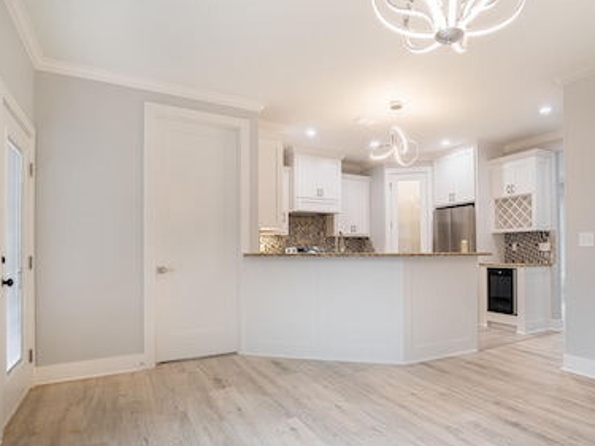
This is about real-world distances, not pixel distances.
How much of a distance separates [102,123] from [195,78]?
878mm

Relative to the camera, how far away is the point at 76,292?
3477mm

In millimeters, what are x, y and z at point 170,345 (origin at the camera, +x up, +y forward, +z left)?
(-1164, 3795, 1141)

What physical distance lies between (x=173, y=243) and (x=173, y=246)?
0.03 m

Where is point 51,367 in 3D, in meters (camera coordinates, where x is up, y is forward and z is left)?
(-1.17, 3.37, 1.90)

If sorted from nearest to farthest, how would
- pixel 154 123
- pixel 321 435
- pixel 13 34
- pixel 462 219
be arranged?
pixel 321 435
pixel 13 34
pixel 154 123
pixel 462 219

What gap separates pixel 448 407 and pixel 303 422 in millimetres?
961

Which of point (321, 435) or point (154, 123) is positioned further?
point (154, 123)

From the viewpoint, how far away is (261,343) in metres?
3.89

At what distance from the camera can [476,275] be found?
3.64 metres

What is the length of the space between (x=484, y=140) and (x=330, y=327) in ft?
11.9

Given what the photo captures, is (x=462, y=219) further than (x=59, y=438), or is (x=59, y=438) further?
(x=462, y=219)

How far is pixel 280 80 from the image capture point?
3.62 meters

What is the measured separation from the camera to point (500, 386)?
265cm

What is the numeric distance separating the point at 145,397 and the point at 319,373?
4.27ft

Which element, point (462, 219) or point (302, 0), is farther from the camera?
point (462, 219)

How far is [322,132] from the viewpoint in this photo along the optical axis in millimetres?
5132

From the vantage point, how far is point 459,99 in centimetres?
381

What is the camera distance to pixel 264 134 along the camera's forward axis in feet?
15.9

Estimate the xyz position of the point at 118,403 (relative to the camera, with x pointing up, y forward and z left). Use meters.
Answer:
(-1.26, 2.82, 1.19)

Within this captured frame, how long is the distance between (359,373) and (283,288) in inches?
45.5

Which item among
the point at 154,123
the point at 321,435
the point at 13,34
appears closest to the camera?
the point at 321,435

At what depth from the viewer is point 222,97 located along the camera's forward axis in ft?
13.3
